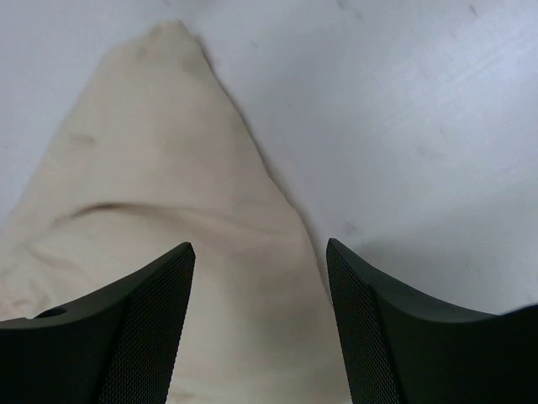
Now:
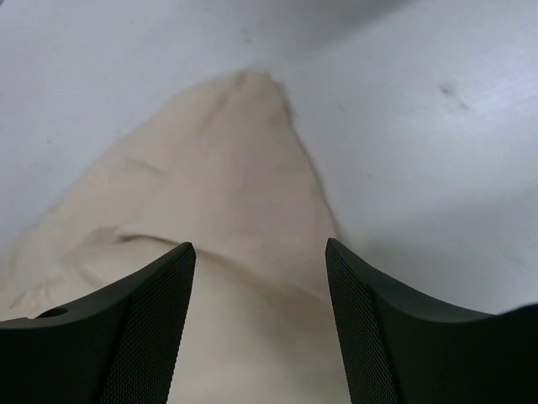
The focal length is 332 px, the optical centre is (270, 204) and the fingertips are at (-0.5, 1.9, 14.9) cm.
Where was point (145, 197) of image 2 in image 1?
[90, 171]
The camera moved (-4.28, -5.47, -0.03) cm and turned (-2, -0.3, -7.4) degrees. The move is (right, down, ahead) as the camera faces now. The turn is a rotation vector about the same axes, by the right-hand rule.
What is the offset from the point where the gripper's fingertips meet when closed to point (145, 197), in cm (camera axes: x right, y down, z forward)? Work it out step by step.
Same point in image 1: (90, 171)
Lens distortion: small
Without the rotation = (90, 171) rotated by (2, 0.3, 7.4) degrees = (98, 136)
Shift in y = 136 − 197 = -61 px
Pixels from centre = 136 − 204 = -68 px
Depth = (focal length × move down − pixels from centre × move ahead) / shift = (332 × (-5.47) − (-68) × (-0.03)) / (-61) = (-1816.04 − 2.04) / (-61) = -1818.08 / (-61) = 29.8 cm
Right of the camera = (x − centre x) × depth / focal length = (145 − 270) × 29.8 / 332 = -11.2 cm
Down from the camera = (y − centre y) × depth / focal length = (197 − 204) × 29.8 / 332 = -0.6 cm
From the fingertips = (right, down, depth) − fingertips = (-11.2, -0.6, 29.8) − (-0.5, 1.9, 14.9) = (-10.7, -2.5, 14.9) cm
Between the fingers? no
